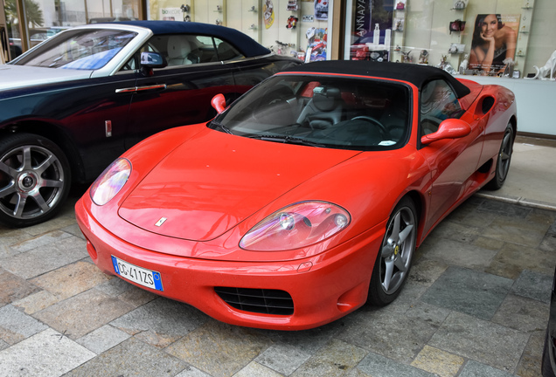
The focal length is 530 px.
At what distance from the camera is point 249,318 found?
248 centimetres

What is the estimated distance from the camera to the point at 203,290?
2.44m

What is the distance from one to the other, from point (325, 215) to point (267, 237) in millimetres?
295

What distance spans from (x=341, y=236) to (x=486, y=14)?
6.20 meters

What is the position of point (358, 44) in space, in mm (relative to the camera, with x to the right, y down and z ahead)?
(1261, -2256, 8297)

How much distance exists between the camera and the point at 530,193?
197 inches

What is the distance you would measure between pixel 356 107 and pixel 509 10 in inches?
197

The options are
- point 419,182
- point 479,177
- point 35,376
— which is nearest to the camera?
point 35,376

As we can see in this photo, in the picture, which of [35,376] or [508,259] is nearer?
[35,376]

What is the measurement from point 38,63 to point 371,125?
3243mm

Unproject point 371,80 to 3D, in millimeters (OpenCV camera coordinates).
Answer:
(629, -722, 3561)

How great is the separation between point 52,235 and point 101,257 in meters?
1.38

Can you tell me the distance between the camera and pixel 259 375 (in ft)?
7.79

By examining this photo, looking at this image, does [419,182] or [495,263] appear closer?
[419,182]

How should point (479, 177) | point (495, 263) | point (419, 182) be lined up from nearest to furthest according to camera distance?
1. point (419, 182)
2. point (495, 263)
3. point (479, 177)

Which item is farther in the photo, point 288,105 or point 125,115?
point 125,115

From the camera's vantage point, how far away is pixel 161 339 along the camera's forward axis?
2.63 m

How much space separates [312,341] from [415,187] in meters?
1.03

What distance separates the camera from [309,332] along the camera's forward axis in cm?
272

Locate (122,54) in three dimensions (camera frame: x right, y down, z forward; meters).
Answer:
(-1.34, -1.15, 4.58)

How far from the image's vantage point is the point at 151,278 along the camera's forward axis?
8.26 ft

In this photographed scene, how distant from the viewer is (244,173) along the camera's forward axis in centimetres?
289

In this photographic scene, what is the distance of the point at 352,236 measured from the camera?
2.49m
